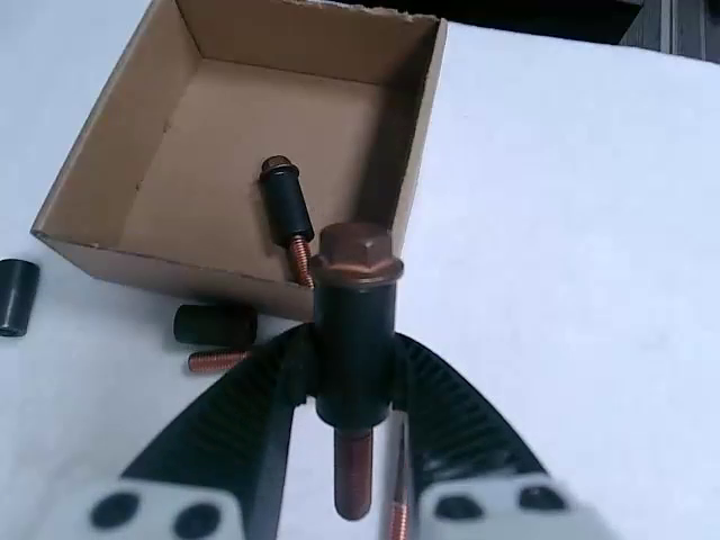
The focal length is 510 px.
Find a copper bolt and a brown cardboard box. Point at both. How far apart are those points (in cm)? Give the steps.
Copper bolt: at (353, 444), depth ~ 13.5 cm
Brown cardboard box: at (221, 84), depth ~ 32.6 cm
Offset in the image plane ~ 18.9 cm
Depth offset = 32.6 - 13.5 = 19.1 cm
Distance = sqrt(offset in the image plane**2 + depth offset**2) = sqrt(18.9**2 + 19.1**2) = 26.9 cm
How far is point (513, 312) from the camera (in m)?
0.254
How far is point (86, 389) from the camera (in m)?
0.238
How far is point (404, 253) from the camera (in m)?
0.270
